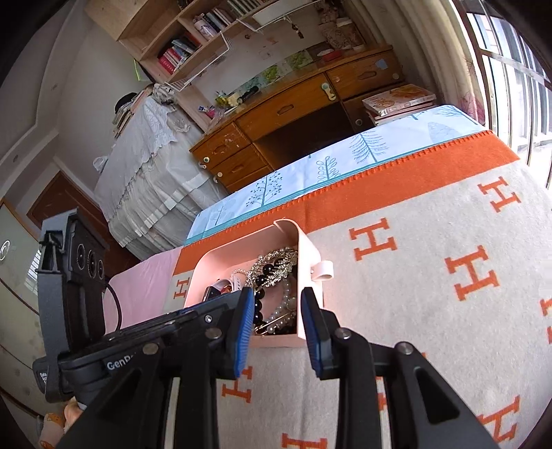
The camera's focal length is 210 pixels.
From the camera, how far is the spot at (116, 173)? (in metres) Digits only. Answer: 1.349
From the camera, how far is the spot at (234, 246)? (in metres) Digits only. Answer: 0.280
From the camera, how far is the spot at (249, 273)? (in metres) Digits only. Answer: 0.259
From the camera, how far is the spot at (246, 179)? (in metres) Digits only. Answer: 1.220
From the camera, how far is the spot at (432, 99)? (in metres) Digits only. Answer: 0.440
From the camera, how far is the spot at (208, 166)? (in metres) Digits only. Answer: 1.148
